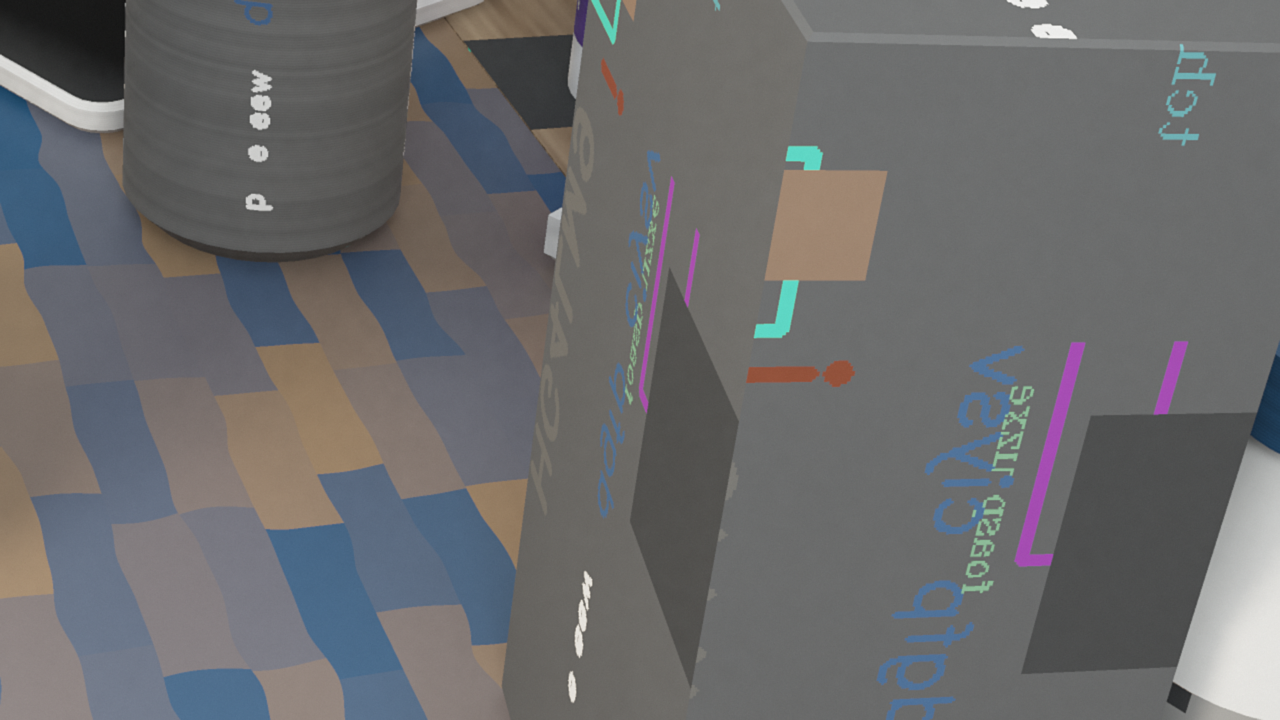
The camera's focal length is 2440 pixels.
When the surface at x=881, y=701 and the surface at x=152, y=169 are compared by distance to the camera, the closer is the surface at x=881, y=701.
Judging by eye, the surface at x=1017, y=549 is 31 centimetres from the camera.
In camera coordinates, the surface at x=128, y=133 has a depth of 55 centimetres.
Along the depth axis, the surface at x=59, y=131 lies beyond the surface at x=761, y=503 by 29 centimetres.
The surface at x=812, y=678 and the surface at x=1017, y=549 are 3 centimetres apart.
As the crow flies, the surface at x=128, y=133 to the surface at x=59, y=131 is 5 centimetres.
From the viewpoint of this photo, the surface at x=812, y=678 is 32 centimetres away.
